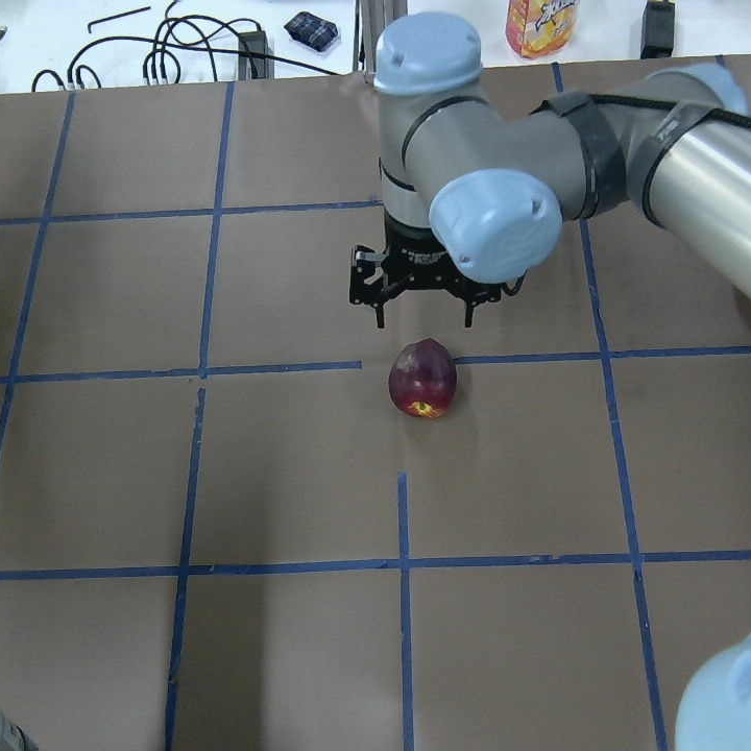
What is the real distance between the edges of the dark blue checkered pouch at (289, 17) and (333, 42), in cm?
8.8
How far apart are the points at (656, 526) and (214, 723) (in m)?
0.505
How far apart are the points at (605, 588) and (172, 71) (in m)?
0.995
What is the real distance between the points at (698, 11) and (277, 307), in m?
0.883
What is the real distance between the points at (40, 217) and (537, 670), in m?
0.854
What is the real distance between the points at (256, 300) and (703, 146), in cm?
61.9
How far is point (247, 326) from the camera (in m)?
0.916
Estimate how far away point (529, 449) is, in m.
0.832
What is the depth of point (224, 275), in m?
0.948
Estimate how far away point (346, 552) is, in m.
0.797
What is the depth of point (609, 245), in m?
0.940
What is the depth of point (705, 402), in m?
0.842
